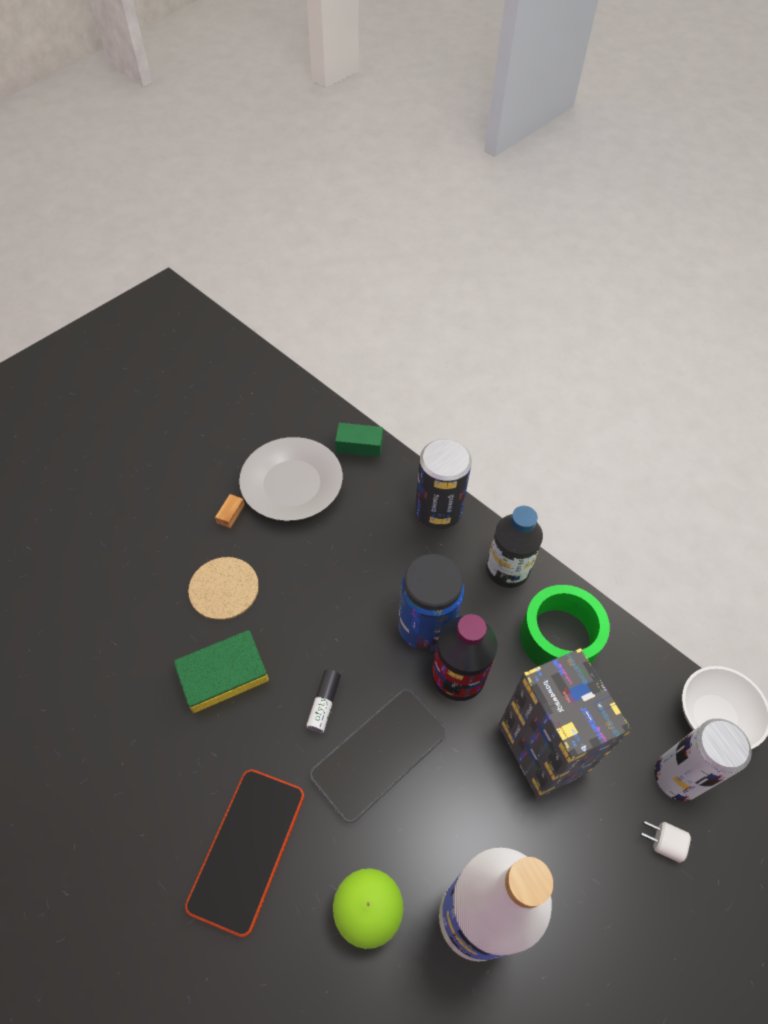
Operator: What is the depth separation between the block at x=229, y=511 and pixel x=496, y=119, the farther of the two?
Robot: Approximately 68.9 in.
Operator: What's the 3D distance the bottle at x=514, y=548 to the coaster at x=223, y=588?
Robot: Approximately 14.7 in.
Operator: How much farther away does the bottle at x=514, y=548 sit than pixel x=347, y=938?
Robot: Approximately 7.1 in.
Operator: From this vantage point, how far off is the coaster at x=223, y=588?
Robot: Approximately 37.1 in.
